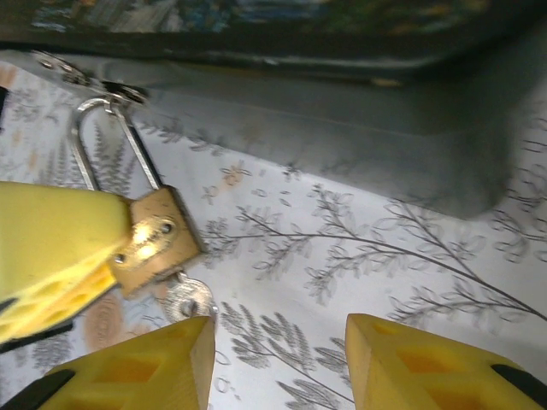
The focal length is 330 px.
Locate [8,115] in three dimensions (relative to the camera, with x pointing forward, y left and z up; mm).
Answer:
(363, 295, 98)

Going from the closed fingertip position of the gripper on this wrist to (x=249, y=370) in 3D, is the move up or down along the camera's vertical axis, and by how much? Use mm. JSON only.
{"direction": "down", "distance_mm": 34}

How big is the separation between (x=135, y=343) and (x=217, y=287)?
84mm

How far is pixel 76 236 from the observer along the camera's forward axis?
0.316ft

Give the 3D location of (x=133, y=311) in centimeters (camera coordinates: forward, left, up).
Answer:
(18.6, 8.0, -6.0)

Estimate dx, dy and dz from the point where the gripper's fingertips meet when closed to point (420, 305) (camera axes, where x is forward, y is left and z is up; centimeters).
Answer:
(1.7, -4.7, 0.2)

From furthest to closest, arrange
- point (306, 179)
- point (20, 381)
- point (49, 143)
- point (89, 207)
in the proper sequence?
point (49, 143) > point (20, 381) > point (306, 179) > point (89, 207)

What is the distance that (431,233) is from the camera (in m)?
0.11

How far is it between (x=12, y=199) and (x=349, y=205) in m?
0.11

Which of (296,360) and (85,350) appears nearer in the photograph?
(296,360)

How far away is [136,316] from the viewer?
18.4 centimetres

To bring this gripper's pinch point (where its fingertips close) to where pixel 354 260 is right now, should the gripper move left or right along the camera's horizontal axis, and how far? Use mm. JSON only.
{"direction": "right", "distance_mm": 28}

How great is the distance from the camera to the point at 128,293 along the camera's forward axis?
0.10 metres

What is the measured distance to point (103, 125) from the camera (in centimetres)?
24.6

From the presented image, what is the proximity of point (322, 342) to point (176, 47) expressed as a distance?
109mm

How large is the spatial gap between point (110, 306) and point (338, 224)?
150 millimetres

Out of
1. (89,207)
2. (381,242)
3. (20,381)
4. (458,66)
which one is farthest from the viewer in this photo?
(20,381)

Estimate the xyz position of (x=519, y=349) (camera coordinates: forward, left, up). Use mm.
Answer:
(94, -69, -41)

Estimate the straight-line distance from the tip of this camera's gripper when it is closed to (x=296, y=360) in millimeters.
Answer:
44

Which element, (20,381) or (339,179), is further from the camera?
(20,381)

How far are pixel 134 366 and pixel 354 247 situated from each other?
8.3 centimetres

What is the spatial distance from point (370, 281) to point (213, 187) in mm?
92

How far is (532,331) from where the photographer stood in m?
0.09

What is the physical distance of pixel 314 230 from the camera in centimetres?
13.6

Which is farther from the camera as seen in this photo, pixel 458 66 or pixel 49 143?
pixel 49 143

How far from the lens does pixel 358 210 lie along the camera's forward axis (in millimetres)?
128

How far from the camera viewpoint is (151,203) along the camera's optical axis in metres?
0.10
